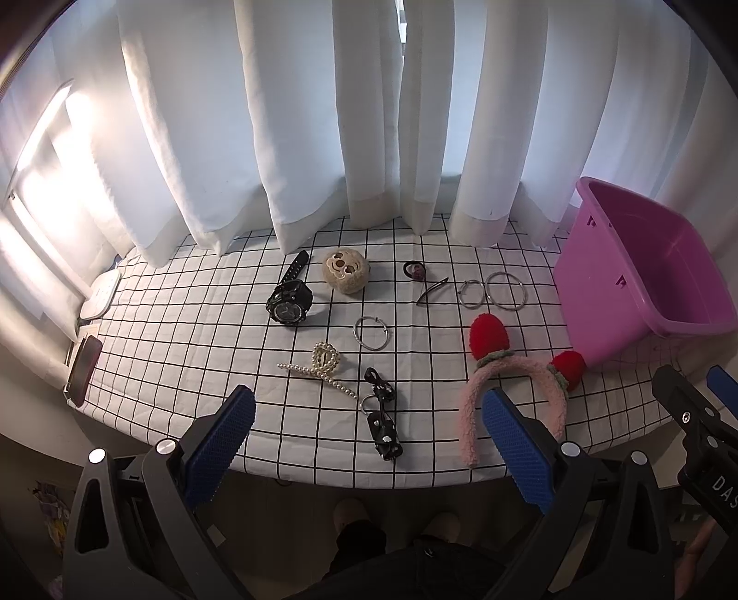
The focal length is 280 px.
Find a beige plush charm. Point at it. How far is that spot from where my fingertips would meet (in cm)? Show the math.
Where the fingertips would meet: at (369, 382), depth: about 13.1 cm
Beige plush charm: at (344, 267), depth: about 40.5 cm
Ahead = object depth - fingertip depth = 40.5 - 13.1 = 27.4 cm
Right of the fingertips: about -3.5 cm
Down from the fingertips: about -9.4 cm
Distance = sqrt(ahead^2 + right^2 + down^2) = sqrt(27.4^2 + (-3.5)^2 + (-9.4)^2) = 29.2 cm
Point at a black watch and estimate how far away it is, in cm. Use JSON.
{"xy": [290, 301], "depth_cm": 37.0}
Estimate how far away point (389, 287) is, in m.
0.431
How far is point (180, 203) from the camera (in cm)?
38.7
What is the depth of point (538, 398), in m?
0.322
